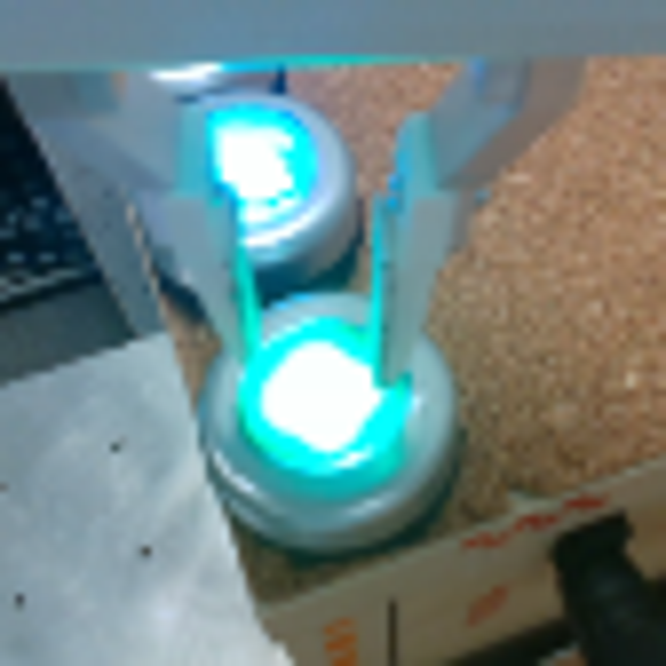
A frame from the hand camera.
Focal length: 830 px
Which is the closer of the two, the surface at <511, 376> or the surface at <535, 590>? surface at <511, 376>
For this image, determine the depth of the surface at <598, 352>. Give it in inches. 10.0
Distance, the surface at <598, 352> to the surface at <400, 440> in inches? 3.3
